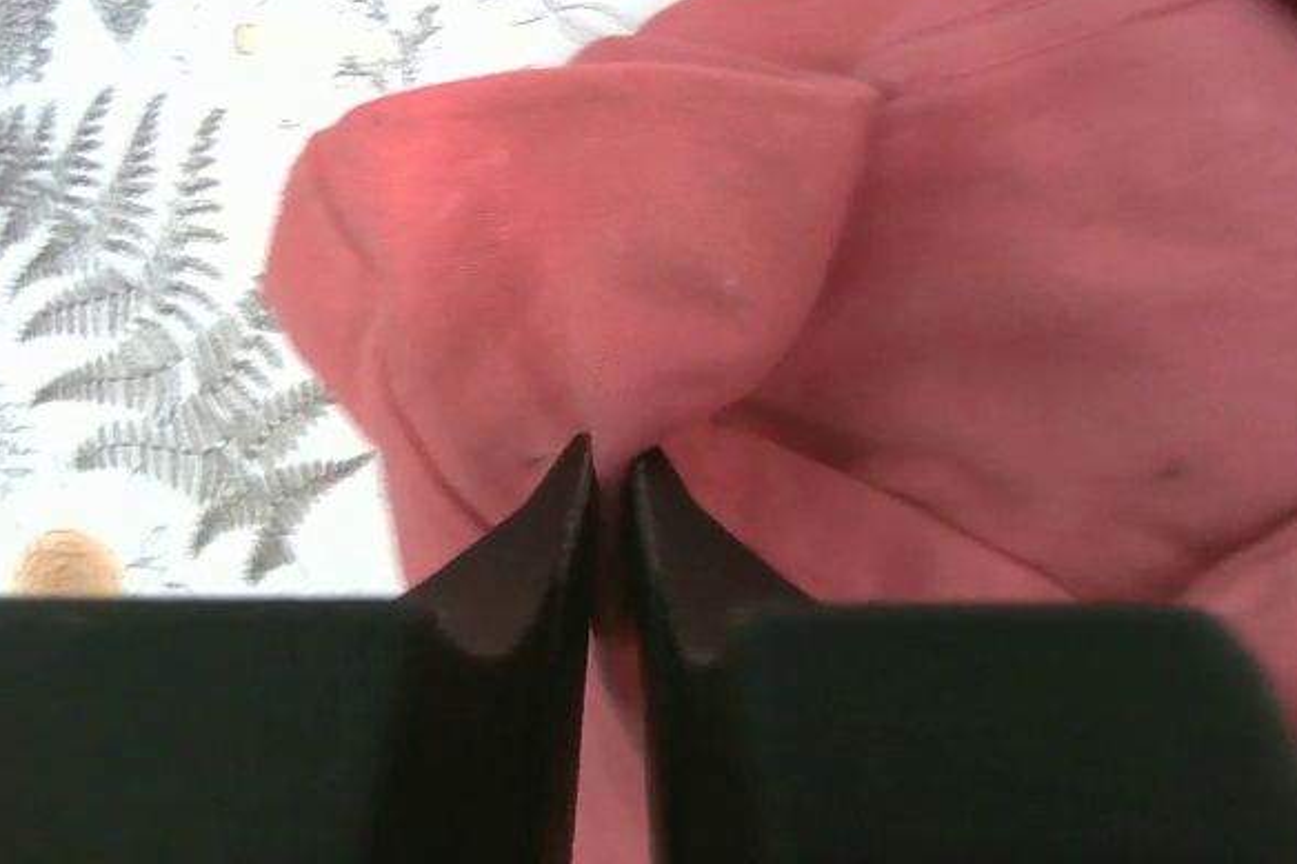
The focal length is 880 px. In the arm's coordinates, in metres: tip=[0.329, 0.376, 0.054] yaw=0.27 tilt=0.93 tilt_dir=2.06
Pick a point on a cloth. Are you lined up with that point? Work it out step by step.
Cloth: pixel (927, 229)
Spot straight below the gripper: (665, 435)
Error right in the picture ≈ 0.052 m
Error up in the picture ≈ 0.038 m
Picture right, in the arm's axes = (cos(yaw), sin(yaw)) = (cos(0.27), sin(0.27)) = (0.964, 0.267)
Picture up, in the arm's axes = (-sin(yaw), cos(yaw)) = (-0.267, 0.964)
Move = error right · picture right + error up · picture up = 0.052 · (0.964, 0.267) + 0.038 · (-0.267, 0.964) = (0.040, 0.051) m
New position = tip + move = (0.329, 0.376) + (0.040, 0.051) = (0.369, 0.427) m
Length of the move = √(0.040² + 0.051²) = 0.065 m
Lined up (within 0.02 m)? 0.065 ≥ 0.02, so no
